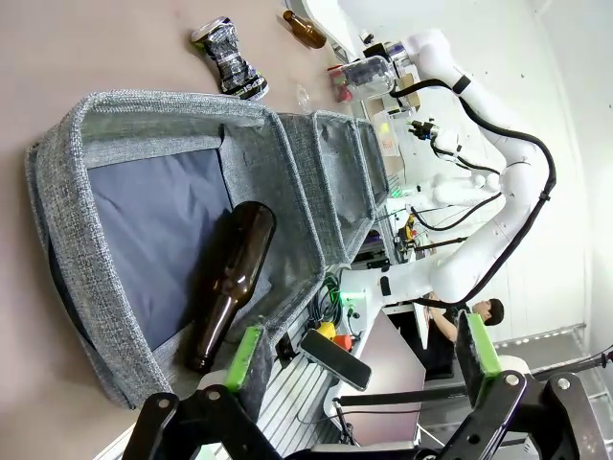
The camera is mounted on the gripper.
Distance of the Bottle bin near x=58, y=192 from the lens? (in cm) approximately 16.4 cm
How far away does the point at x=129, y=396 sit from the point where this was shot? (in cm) approximately 21.2 cm
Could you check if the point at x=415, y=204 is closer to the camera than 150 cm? no
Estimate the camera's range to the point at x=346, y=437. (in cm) approximately 75.0 cm
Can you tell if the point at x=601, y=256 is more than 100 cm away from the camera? yes
